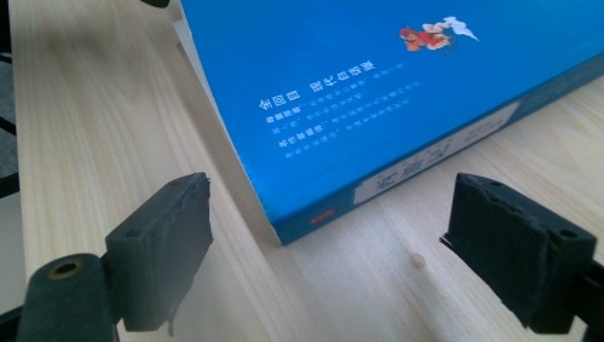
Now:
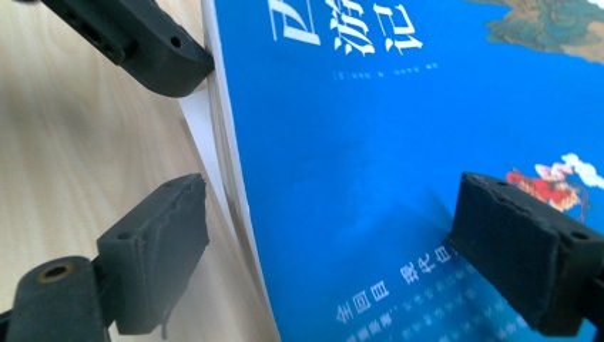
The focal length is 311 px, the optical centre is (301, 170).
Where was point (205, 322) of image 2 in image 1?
[192, 160]
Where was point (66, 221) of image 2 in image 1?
[94, 109]
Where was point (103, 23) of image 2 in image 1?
moved
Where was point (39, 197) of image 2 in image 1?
[74, 96]
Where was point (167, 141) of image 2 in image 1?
[166, 58]
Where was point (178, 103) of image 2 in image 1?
[175, 33]
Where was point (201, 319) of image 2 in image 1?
[189, 158]
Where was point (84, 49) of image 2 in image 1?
[102, 2]
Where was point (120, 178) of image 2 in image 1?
[132, 82]
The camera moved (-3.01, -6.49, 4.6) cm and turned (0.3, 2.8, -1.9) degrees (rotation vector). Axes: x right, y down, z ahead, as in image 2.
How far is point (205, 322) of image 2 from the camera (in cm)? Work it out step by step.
Same point in image 1: (192, 160)
Lens distortion: small
Corrected for the turn = (192, 160) rotated by (-0.3, -2.8, 1.9) degrees = (175, 158)
Shift in y = 158 − 322 = -164 px
Pixels from centre = 158 − 170 = -12 px
Depth = (focal length × move down − pixels from centre × move ahead) ÷ shift = (311 × (-6.49) − (-12) × 4.6) ÷ (-164) = (-2018.39 − (-55.2)) ÷ (-164) = -1963.19 ÷ (-164) = 12.0 cm
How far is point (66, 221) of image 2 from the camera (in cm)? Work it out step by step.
Same point in image 1: (94, 109)
Lens distortion: small
Corrected for the turn = (94, 109) rotated by (-0.3, -2.8, 1.9) degrees = (74, 101)
Shift in y = 101 − 221 = -120 px
Pixels from centre = 101 − 170 = -69 px
Depth = (focal length × move down − pixels from centre × move ahead) ÷ shift = (311 × (-6.49) − (-69) × 4.6) ÷ (-120) = (-2018.39 − (-317.4)) ÷ (-120) = -1700.99 ÷ (-120) = 14.2 cm
